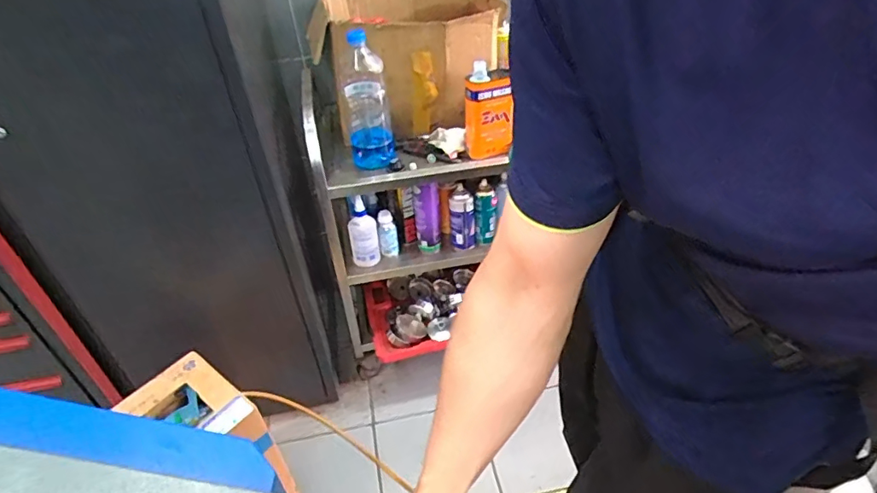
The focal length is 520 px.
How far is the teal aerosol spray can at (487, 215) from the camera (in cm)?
139.5
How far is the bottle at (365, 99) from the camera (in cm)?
121.7
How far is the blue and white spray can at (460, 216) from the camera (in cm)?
139.8
